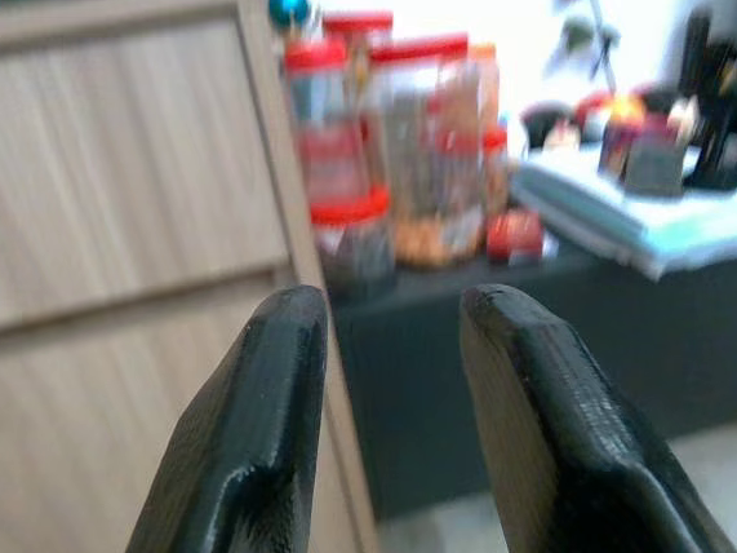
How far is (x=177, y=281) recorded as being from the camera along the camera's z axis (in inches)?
13.42

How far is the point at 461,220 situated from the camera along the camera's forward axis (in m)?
0.667

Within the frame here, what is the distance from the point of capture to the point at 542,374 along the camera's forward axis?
6.7 cm

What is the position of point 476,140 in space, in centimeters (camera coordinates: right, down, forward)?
(13.2, -16.7, 64.2)

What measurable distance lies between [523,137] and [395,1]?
29.9cm

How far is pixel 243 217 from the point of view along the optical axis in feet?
1.086

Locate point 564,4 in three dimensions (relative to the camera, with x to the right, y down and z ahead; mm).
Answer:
(332, -460, 884)

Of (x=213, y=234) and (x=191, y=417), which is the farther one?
(x=213, y=234)

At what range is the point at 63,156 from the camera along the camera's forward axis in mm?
293

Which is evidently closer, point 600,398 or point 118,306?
point 600,398

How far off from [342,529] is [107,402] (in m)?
0.235

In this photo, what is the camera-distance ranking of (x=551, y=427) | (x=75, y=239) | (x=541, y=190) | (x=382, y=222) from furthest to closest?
1. (x=541, y=190)
2. (x=382, y=222)
3. (x=75, y=239)
4. (x=551, y=427)

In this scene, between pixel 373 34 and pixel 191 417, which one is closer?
pixel 191 417

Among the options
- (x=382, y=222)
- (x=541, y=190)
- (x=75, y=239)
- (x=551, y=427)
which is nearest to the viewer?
(x=551, y=427)

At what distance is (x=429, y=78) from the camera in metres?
0.581

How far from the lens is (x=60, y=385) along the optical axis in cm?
35.6

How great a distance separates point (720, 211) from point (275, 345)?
25.30 inches

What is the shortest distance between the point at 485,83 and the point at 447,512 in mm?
733

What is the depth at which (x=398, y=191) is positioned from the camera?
651mm

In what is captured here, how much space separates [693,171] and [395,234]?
35.8 cm

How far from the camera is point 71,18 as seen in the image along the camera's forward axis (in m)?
0.267

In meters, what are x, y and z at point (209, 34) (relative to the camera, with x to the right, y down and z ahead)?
(-0.087, -0.133, 0.284)
